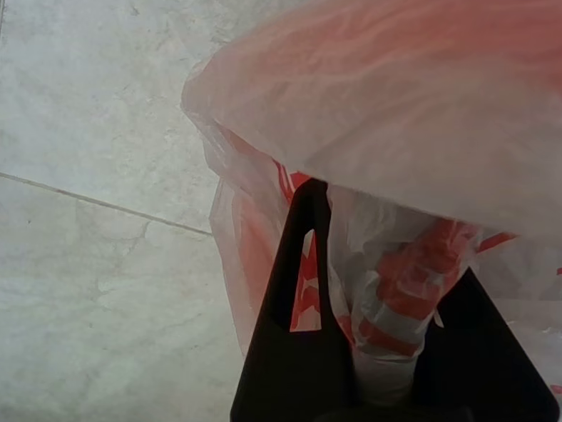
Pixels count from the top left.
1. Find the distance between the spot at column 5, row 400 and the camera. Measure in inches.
approx. 17 in
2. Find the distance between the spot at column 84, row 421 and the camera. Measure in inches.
approx. 18 in
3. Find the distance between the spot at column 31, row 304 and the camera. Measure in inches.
approx. 15 in
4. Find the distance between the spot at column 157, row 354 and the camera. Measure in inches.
approx. 17 in
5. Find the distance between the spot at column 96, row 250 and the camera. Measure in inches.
approx. 15 in
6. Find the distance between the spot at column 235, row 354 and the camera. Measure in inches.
approx. 17 in
